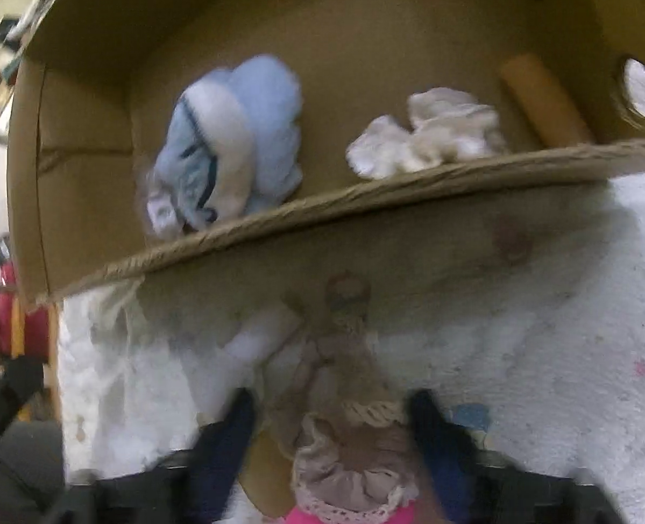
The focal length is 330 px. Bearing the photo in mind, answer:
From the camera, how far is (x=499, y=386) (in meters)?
0.094

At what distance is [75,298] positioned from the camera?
0.778ft

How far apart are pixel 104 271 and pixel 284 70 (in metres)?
0.103

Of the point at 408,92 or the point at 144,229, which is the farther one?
the point at 144,229

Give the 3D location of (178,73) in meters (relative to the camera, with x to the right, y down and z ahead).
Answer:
(-0.098, -0.133, 0.187)

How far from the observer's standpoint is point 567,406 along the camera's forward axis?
0.079 meters

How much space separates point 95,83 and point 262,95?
0.177 meters

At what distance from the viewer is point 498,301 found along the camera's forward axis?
0.102 metres

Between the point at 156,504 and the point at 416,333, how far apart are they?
102 mm

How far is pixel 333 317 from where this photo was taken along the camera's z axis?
0.442 ft

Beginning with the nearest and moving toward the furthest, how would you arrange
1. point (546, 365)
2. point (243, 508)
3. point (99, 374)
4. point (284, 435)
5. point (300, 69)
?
point (546, 365)
point (284, 435)
point (243, 508)
point (300, 69)
point (99, 374)

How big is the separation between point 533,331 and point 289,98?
4.87 inches

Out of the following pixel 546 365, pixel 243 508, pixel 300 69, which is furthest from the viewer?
pixel 300 69

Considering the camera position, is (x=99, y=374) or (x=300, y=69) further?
(x=99, y=374)

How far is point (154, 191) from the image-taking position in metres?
0.170

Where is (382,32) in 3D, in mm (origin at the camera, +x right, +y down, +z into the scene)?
(27, -114, 132)

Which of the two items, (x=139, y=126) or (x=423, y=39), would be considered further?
(x=139, y=126)

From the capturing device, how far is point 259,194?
13.7 cm

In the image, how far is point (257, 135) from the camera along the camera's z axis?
4.66 inches

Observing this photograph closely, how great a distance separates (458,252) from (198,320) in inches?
5.25

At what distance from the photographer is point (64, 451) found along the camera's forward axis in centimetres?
22.1

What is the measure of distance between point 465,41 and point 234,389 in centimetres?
18.2

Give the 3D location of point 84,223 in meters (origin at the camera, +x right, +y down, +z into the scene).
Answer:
(-0.153, -0.031, 0.173)
